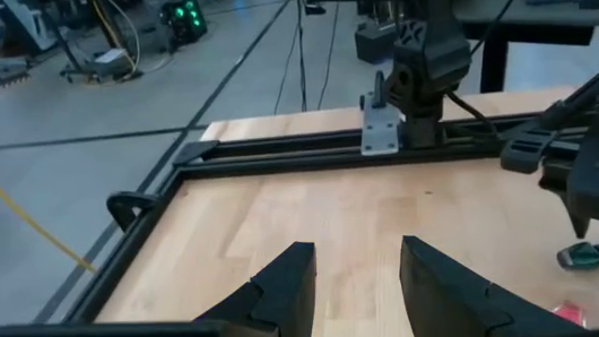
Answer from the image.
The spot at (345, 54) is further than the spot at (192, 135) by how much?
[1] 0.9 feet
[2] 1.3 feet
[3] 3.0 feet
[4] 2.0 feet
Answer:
4
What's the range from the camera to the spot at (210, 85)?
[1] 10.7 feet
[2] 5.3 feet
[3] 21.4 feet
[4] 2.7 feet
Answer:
1
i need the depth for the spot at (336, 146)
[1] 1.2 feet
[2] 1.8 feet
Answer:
2
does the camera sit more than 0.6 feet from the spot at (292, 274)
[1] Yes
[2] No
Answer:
2
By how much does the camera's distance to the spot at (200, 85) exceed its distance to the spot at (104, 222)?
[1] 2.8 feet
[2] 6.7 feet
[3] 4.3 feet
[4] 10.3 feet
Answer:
3
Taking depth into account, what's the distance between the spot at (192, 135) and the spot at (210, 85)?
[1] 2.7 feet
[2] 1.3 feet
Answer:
1
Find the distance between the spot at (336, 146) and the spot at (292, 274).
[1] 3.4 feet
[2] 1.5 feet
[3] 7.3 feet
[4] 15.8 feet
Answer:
2
